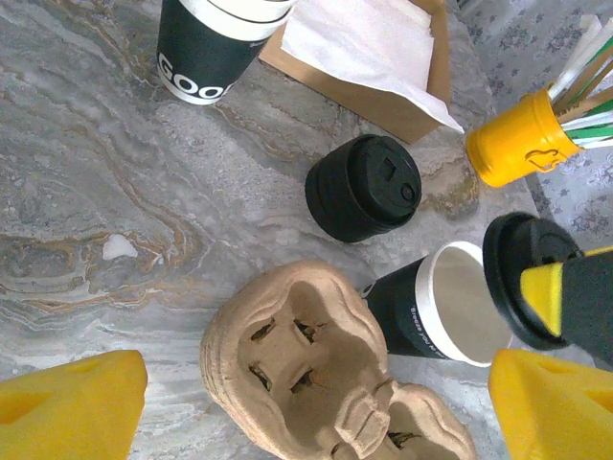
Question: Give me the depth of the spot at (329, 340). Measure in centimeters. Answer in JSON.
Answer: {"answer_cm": 27.0}

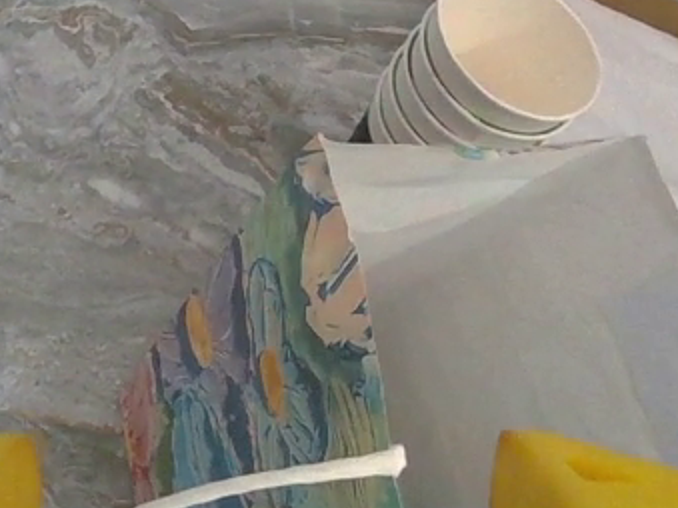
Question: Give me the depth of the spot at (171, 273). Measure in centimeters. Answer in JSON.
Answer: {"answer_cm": 44.9}

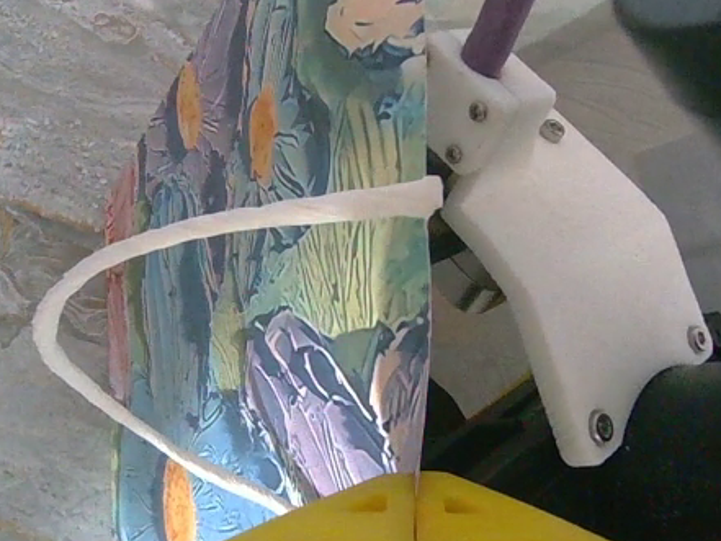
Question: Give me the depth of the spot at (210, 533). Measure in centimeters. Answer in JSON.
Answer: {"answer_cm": 19.5}

